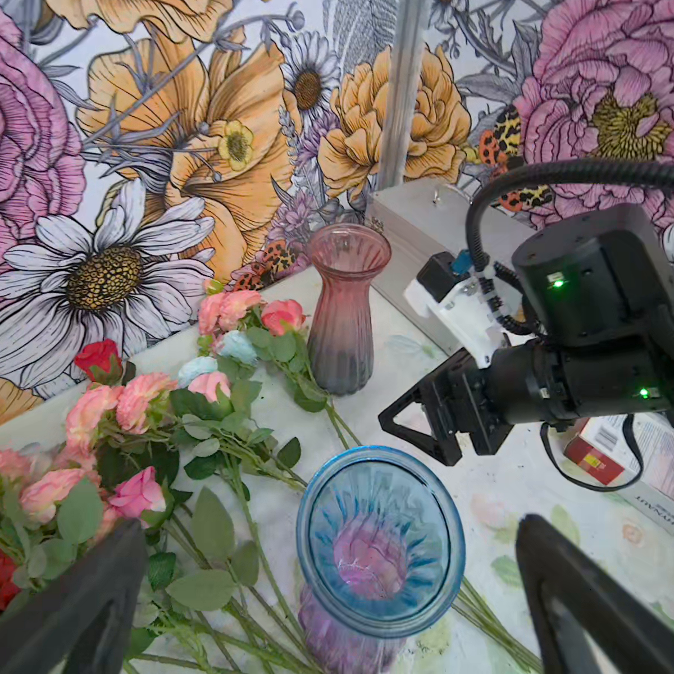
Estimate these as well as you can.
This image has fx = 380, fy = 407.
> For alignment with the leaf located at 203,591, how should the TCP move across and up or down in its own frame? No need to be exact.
121 mm to the left, 269 mm down
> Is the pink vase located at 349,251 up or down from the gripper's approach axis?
down
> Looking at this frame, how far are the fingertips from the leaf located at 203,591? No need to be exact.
~328 mm
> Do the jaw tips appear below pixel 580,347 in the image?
yes
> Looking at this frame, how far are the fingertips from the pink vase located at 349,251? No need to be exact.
~383 mm
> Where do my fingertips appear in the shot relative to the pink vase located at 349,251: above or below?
below
